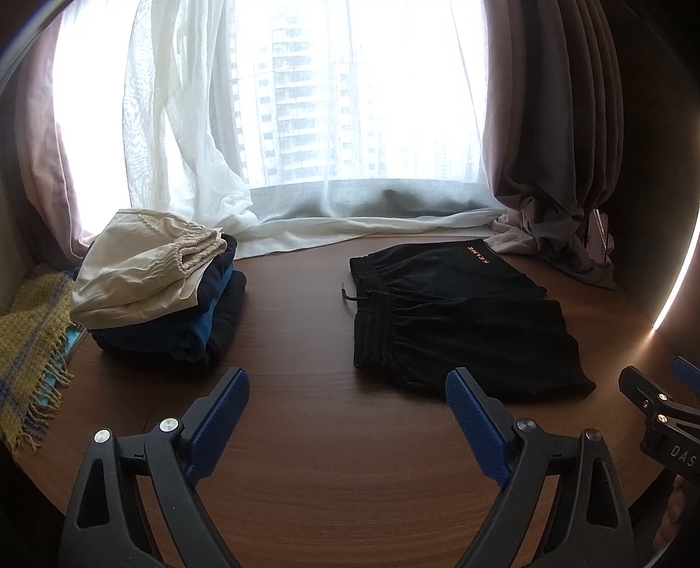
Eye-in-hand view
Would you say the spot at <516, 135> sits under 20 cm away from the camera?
Nope

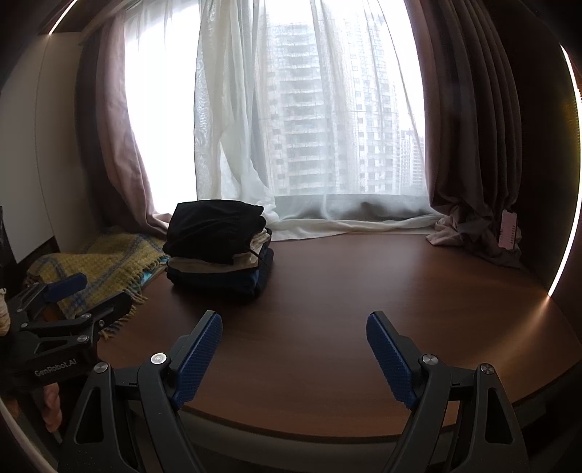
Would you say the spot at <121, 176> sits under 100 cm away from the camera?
Yep

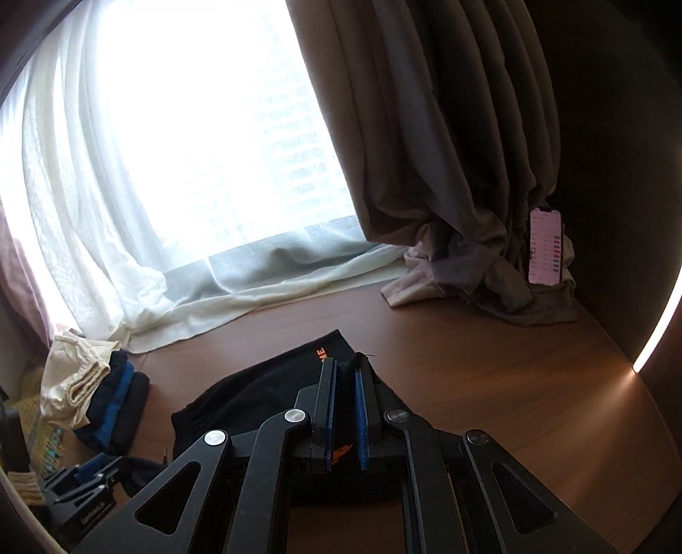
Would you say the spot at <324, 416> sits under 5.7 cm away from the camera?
Nope

